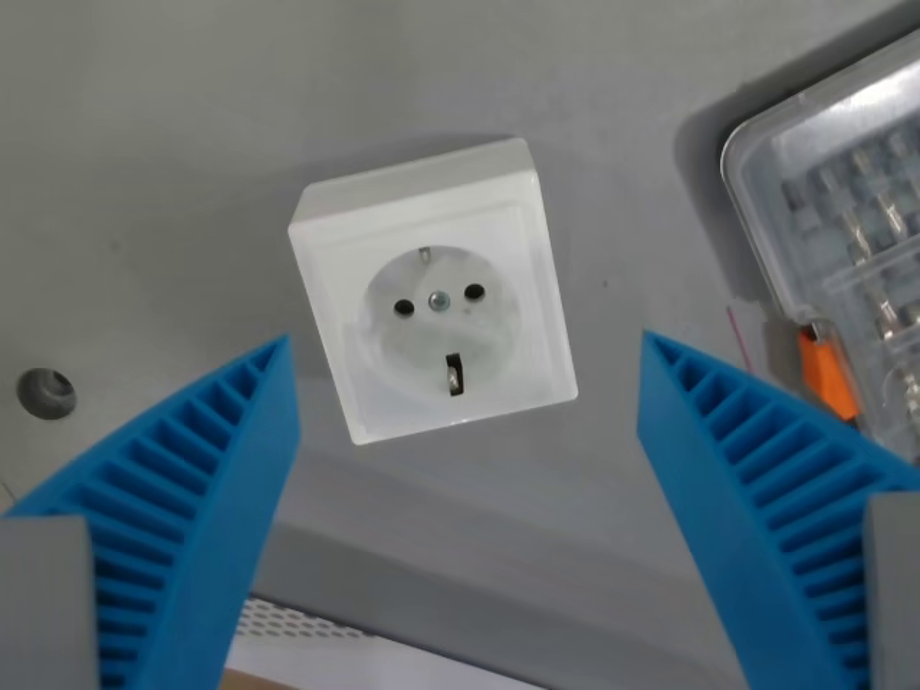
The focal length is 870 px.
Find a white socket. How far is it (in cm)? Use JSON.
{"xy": [442, 236], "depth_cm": 20.1}
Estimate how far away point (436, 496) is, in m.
0.284
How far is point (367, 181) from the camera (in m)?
0.228
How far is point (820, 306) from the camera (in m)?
0.244
